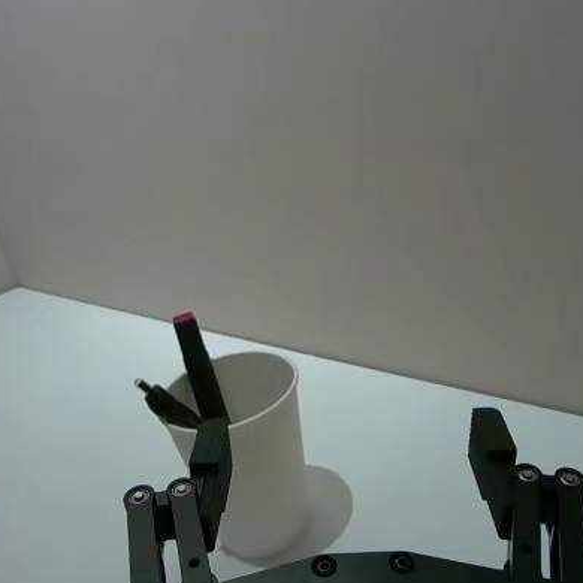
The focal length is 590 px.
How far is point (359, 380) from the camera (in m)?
0.553
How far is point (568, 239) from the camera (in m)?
0.410
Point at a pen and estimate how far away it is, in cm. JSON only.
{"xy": [201, 374], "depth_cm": 38.2}
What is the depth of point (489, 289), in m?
0.463
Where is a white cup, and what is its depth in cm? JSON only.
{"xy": [268, 506], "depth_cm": 36.1}
